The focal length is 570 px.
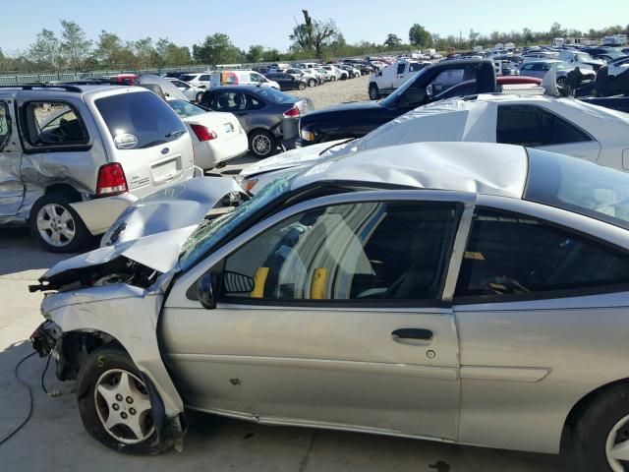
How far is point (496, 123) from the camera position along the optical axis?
5.83 meters

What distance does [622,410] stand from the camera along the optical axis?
2.33 m

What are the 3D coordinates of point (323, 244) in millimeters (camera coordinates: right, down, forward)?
(46, 41, 2814)

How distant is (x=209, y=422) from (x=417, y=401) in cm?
138

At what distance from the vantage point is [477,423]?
2562mm

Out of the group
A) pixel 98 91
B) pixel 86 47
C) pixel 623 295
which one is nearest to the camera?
pixel 623 295

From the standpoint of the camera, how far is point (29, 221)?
6.71 m

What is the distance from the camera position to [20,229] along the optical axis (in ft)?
26.4

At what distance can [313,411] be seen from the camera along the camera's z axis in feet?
9.21

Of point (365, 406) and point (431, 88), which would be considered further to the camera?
point (431, 88)

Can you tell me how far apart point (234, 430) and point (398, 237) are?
1.57 meters

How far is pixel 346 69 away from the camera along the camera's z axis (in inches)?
2232

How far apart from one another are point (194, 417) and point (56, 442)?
905mm

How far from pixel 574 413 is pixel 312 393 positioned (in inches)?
46.7

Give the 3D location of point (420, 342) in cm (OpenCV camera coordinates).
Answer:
(46, 47, 248)

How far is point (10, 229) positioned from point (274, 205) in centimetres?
668

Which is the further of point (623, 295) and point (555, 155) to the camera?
point (555, 155)

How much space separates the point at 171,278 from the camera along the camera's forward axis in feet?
9.57

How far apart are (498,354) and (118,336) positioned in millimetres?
1901

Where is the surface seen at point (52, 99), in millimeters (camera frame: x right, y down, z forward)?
(-2983, -1550, 6457)

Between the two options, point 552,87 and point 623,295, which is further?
point 552,87

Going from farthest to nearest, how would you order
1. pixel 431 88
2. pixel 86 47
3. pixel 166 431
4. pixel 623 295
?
pixel 86 47
pixel 431 88
pixel 166 431
pixel 623 295

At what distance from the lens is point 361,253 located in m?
2.75
